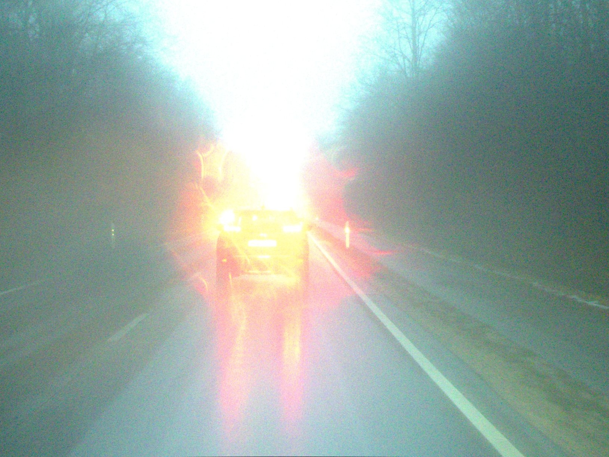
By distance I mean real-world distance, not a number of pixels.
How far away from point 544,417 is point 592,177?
3491 centimetres

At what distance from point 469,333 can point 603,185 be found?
22.0 meters

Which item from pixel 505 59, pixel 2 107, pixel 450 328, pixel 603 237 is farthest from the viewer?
pixel 2 107

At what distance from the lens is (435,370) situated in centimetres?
1246

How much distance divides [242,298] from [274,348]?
41.9 inches

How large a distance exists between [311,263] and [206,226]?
2.00m

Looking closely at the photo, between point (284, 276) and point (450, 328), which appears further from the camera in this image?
point (284, 276)

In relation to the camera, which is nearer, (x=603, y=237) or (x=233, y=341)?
(x=233, y=341)

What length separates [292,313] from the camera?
922 inches

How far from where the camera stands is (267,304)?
928 inches

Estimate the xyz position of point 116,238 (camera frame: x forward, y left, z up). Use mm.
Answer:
(49208, 7113, -360)

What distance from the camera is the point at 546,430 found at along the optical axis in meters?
9.39

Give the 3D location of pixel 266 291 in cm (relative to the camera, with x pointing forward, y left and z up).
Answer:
(2349, 69, -113)

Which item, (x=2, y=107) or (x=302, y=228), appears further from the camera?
(x=2, y=107)

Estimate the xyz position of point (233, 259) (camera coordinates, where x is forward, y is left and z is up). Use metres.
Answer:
(23.46, 1.28, -0.56)

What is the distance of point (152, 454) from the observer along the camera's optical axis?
306 inches

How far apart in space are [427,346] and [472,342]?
1578 millimetres

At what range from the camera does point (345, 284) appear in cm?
2332

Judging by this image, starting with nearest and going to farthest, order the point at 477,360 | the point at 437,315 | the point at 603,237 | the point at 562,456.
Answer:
the point at 562,456, the point at 477,360, the point at 437,315, the point at 603,237

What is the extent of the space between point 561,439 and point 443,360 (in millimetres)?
3721

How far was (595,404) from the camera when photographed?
10.6m

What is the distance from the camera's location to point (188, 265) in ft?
76.2

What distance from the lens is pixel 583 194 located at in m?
43.5
